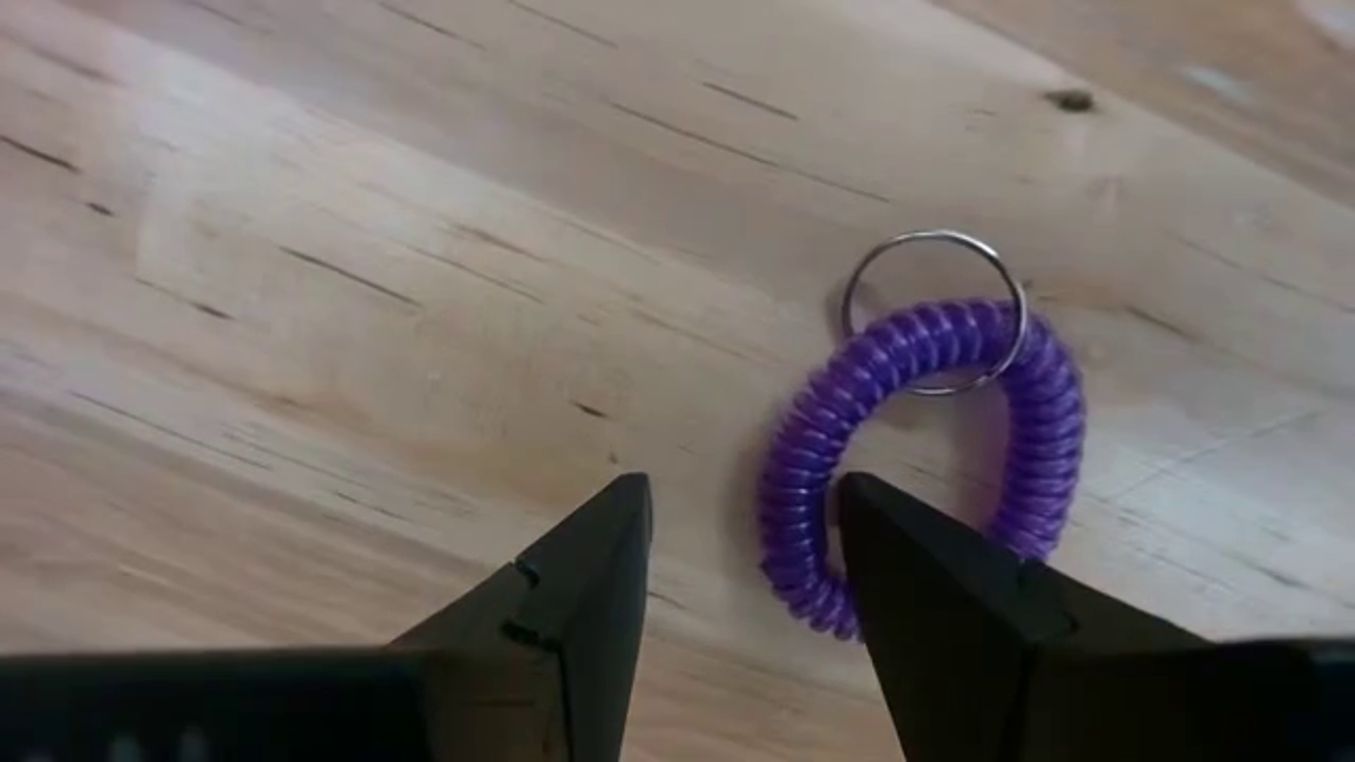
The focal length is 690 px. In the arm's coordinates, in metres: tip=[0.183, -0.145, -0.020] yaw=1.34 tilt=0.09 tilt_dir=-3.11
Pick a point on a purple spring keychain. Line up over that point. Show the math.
Purple spring keychain: pixel (938, 337)
Where the gripper would land: (756, 501)
Error right in the image ≈ 0.024 m
Error up in the image ≈ 0.027 m
Image right, in the arm's axes = (cos(yaw), sin(yaw)) = (cos(1.34), sin(1.34)) = (0.229, 0.973)
Image up, in the arm's axes = (-sin(yaw), cos(yaw)) = (-0.973, 0.229)
Move = error right × image right + error up × image up = 0.024 × (0.229, 0.973) + 0.027 × (-0.973, 0.229) = (-0.021, 0.030) m
Target = tip + move = (0.183, -0.145) + (-0.021, 0.030) = (0.162, -0.115) m
Length of the move = √((-0.021)² + 0.030²) = 0.037 m
Lined up to begin with (within 0.02 m)? 0.037 ≥ 0.02, so no
